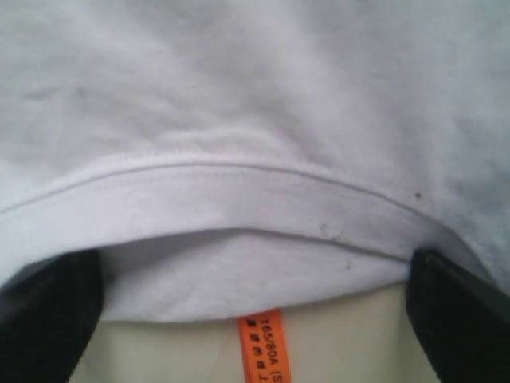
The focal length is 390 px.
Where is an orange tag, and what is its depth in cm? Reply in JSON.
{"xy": [264, 351], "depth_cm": 11.9}
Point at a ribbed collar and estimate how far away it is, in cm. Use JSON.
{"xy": [240, 200], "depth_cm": 9.9}
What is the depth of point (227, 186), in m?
0.098
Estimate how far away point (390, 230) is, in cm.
10.8
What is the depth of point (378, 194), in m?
0.105
